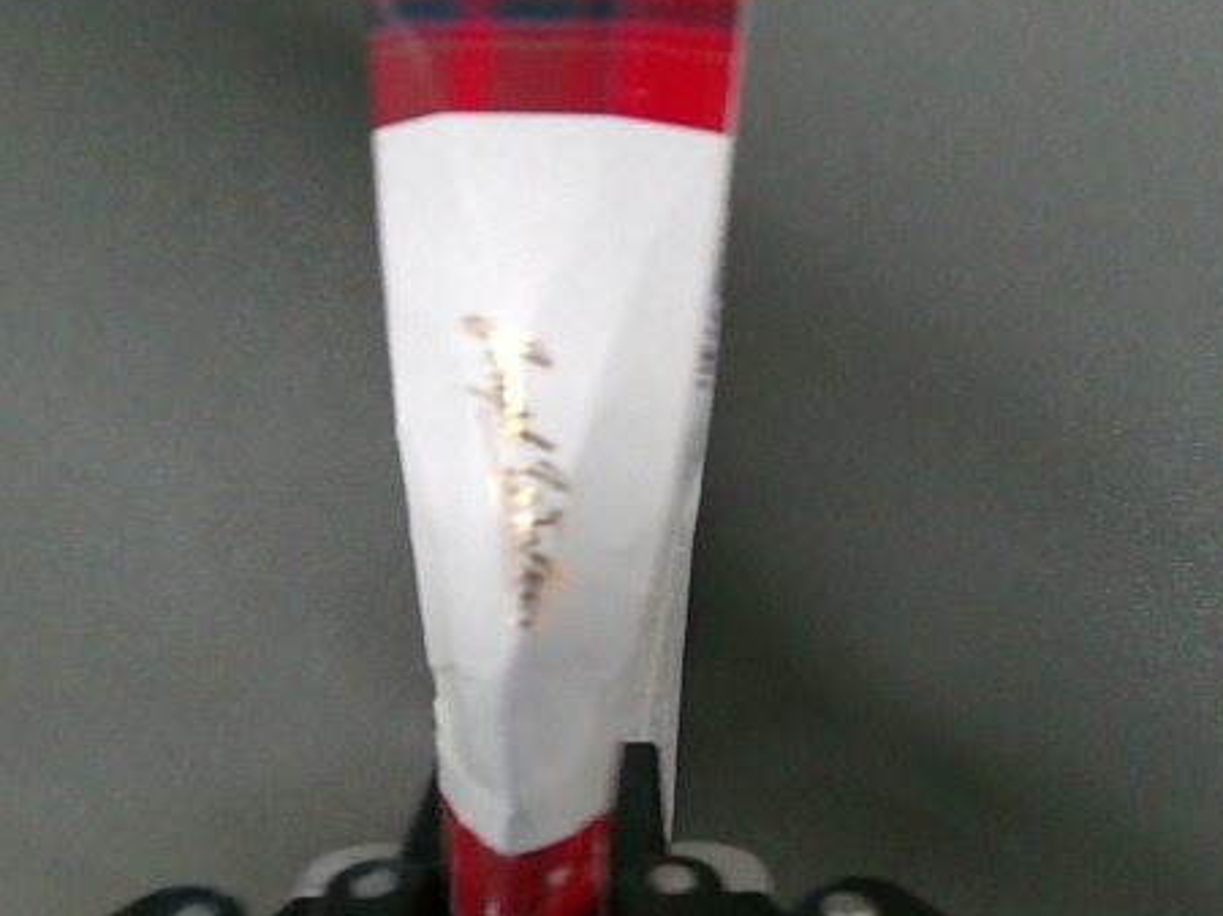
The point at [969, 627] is 0.0 centimetres above the tabletop.
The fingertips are 5.2 centimetres off the tabletop.
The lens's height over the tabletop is 21.4 centimetres.
